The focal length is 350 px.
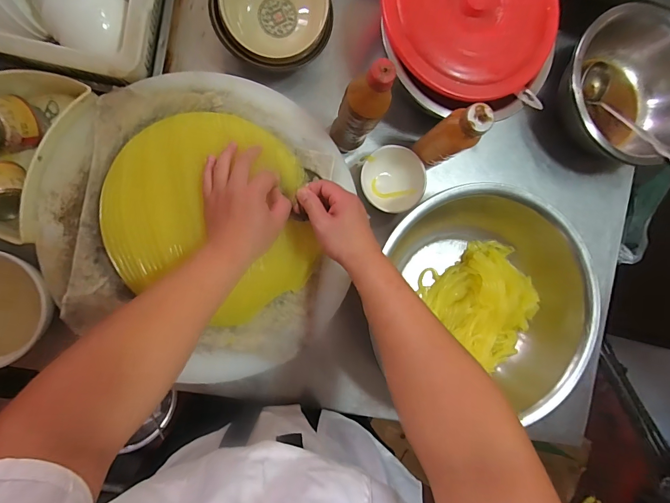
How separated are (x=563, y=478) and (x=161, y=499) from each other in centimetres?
181.9

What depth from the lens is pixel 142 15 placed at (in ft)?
1.457

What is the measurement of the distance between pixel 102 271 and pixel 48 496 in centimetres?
33.9

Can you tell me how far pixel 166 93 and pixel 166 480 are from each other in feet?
1.605

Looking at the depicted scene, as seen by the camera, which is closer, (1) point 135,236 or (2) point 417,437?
(2) point 417,437

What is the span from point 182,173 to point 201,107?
0.389 ft

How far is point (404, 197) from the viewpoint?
0.604 metres

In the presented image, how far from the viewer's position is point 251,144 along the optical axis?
1.658ft

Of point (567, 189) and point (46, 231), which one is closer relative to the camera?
point (46, 231)

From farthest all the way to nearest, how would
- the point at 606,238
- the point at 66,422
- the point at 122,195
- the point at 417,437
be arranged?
1. the point at 606,238
2. the point at 122,195
3. the point at 417,437
4. the point at 66,422

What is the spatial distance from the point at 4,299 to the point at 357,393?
1.818ft

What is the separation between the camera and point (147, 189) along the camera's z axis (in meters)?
0.468

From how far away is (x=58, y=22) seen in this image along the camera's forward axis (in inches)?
18.23

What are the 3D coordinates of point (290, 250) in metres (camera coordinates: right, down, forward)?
(-0.067, -0.001, 0.529)

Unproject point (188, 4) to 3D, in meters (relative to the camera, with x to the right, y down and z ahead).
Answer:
(-0.243, -0.407, 0.579)

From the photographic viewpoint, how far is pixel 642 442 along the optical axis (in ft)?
5.672

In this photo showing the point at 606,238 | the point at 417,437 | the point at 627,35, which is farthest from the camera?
the point at 606,238

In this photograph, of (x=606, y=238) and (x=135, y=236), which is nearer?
(x=135, y=236)

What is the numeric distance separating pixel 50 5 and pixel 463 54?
0.587 meters

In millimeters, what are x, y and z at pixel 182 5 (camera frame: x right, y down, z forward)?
(-251, -403, 575)

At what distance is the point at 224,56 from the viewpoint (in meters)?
0.609

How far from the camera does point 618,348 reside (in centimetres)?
197.6

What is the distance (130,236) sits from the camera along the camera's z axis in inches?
18.34
